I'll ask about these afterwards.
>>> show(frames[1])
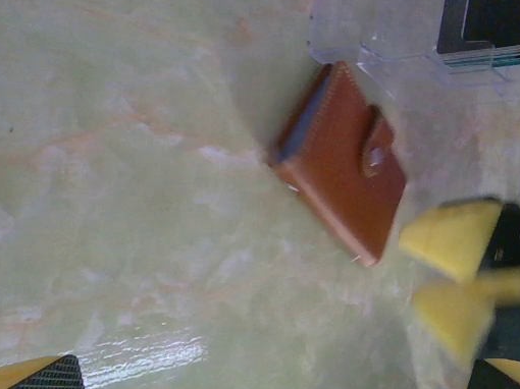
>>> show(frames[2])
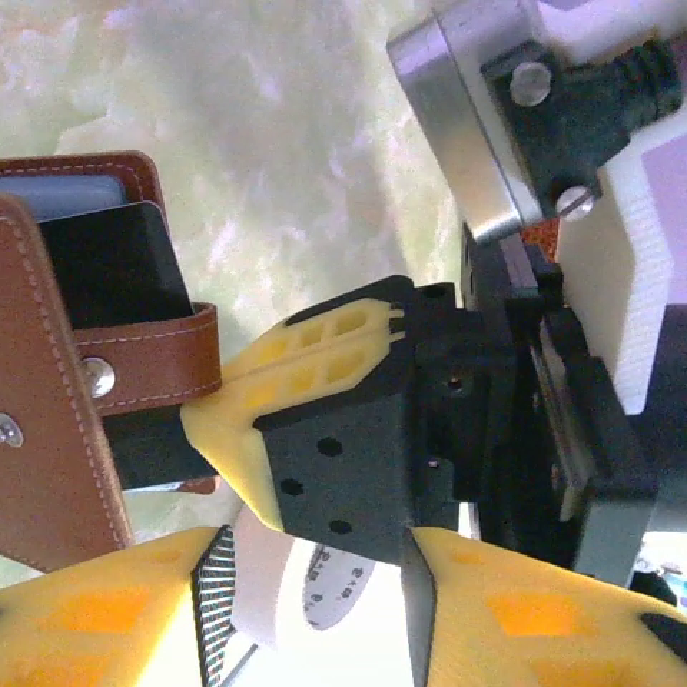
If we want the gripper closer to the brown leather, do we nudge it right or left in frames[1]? right
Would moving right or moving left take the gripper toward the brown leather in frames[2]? left
